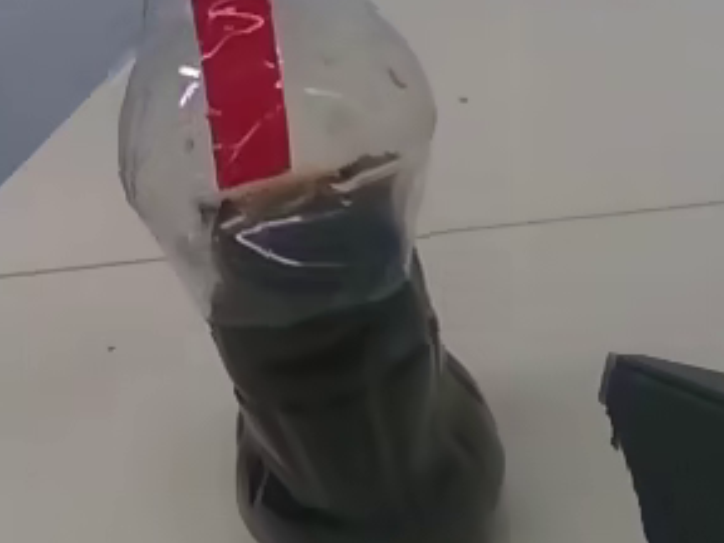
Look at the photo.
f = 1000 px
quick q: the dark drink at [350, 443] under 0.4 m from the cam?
Yes.
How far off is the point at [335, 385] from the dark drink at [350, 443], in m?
About 0.012 m apart.
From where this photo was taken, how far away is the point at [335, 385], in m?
Approximately 0.166 m.
